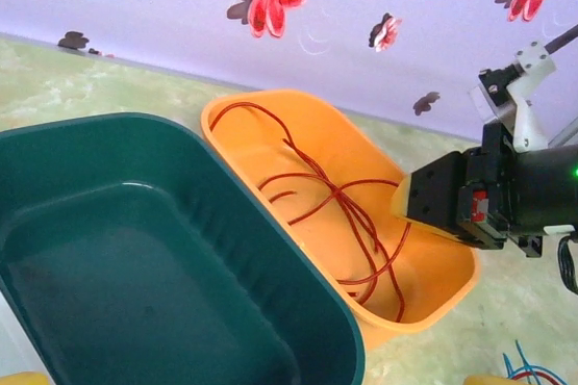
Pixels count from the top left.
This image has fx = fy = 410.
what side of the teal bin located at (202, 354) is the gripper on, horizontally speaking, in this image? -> right
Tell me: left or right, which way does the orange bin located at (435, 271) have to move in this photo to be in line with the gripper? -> left
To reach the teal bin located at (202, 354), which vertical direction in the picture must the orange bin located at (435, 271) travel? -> down
